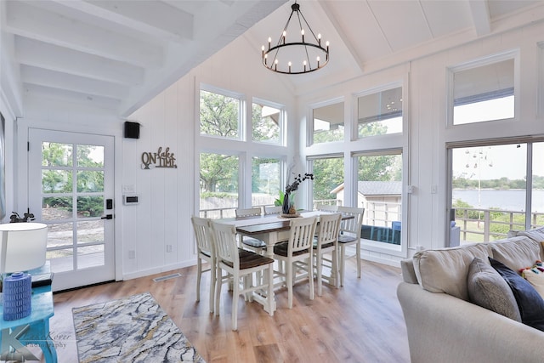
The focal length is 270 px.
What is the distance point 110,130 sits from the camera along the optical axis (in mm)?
3525

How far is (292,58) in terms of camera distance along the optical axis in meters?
5.15

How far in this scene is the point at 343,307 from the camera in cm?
287

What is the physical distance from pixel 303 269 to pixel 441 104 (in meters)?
2.94

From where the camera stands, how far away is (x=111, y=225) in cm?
356

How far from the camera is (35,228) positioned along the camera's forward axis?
155cm

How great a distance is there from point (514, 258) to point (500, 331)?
1031mm

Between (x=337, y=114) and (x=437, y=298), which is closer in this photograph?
(x=437, y=298)

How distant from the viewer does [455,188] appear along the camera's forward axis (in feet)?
12.3

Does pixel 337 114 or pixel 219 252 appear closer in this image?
pixel 219 252

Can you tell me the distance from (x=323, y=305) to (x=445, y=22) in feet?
12.7

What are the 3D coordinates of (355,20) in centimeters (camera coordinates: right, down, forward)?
(126, -241, 406)

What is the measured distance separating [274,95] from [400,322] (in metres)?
4.24

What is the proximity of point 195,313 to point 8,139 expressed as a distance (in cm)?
248

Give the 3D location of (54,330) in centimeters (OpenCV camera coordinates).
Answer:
(-190, 130, 238)

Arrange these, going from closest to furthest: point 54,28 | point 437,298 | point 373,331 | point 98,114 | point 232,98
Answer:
point 437,298
point 54,28
point 373,331
point 98,114
point 232,98

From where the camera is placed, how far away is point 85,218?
337cm

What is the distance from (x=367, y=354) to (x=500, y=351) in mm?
1080

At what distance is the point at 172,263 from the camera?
13.3 ft

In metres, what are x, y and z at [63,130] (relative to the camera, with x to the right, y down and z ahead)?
(-2.48, -0.61, 3.22)

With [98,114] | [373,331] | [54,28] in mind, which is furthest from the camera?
[98,114]

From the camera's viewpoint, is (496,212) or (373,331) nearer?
(373,331)

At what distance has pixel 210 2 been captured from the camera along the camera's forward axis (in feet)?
5.45
